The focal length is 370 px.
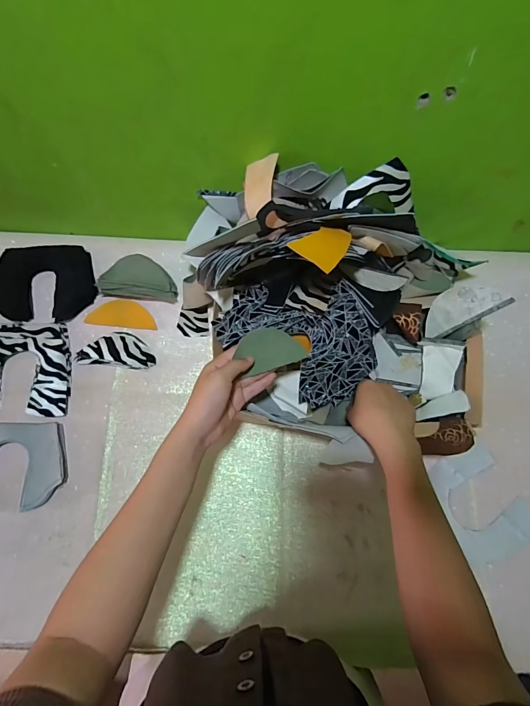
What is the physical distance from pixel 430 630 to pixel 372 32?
58.9cm

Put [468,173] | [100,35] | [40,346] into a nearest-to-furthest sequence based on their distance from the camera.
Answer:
[100,35] → [468,173] → [40,346]

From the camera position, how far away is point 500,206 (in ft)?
1.771

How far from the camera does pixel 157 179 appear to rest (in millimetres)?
522

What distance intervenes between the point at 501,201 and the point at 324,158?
0.888 feet

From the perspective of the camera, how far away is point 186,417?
0.375m

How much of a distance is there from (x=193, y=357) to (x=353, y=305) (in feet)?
0.851

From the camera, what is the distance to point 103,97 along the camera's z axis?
16.18 inches

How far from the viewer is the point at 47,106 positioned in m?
0.420

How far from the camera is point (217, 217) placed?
0.566 metres

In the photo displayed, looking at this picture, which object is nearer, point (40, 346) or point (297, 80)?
point (297, 80)

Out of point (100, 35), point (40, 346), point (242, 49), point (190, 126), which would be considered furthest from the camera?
point (40, 346)

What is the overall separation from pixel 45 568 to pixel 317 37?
28.37 inches

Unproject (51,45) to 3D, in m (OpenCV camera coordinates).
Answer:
(-0.210, -0.303, 0.360)

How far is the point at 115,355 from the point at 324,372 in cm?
32.1

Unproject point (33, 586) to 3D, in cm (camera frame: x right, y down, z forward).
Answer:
(-30.0, 30.3, 47.5)

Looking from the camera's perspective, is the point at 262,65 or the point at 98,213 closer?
the point at 262,65

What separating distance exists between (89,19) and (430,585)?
618 millimetres

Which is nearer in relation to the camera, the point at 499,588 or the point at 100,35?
the point at 100,35

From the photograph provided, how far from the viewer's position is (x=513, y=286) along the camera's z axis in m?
0.588

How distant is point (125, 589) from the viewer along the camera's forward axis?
31.2 cm

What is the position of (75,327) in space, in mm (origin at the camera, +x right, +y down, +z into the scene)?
(-305, -41, 590)

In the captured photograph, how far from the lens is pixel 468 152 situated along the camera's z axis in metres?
0.467
